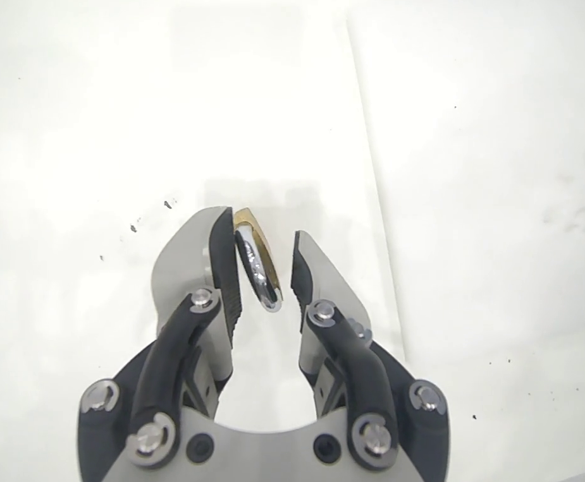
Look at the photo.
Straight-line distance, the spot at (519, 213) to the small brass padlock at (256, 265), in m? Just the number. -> 0.155
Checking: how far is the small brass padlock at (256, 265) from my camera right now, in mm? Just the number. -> 121
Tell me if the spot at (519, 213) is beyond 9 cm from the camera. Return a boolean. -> True
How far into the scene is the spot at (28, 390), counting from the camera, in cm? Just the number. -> 17.7
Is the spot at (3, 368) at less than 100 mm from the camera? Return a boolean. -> False
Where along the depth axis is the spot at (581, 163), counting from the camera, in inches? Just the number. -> 6.8
